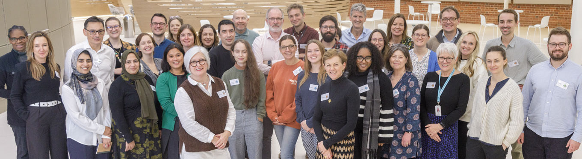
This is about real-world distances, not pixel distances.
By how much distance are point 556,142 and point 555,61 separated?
22.6 inches

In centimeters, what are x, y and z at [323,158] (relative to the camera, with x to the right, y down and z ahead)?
(23, 55, 300)

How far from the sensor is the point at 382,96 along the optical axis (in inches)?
120

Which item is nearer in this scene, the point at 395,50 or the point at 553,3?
the point at 395,50

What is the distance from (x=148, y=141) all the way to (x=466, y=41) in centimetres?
263

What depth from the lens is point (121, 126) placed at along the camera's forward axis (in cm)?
304

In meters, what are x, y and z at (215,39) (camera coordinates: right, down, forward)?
(-0.76, -0.41, 4.35)

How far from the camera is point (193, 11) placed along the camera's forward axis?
12783 mm

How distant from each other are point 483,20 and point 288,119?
9.97 meters

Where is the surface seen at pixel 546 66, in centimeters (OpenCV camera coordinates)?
(184, -9, 311)

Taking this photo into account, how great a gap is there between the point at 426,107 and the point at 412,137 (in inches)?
9.8

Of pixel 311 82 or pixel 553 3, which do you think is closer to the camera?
pixel 311 82

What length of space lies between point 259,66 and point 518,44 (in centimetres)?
235

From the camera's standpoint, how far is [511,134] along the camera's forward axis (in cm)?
293

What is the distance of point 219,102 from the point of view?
2.87m

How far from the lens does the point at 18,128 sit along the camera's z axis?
3.47 meters

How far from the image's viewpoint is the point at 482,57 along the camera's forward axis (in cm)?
387

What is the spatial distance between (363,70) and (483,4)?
1450cm

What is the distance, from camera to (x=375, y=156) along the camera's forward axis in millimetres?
3170

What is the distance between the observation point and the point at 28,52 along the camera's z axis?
3.18m
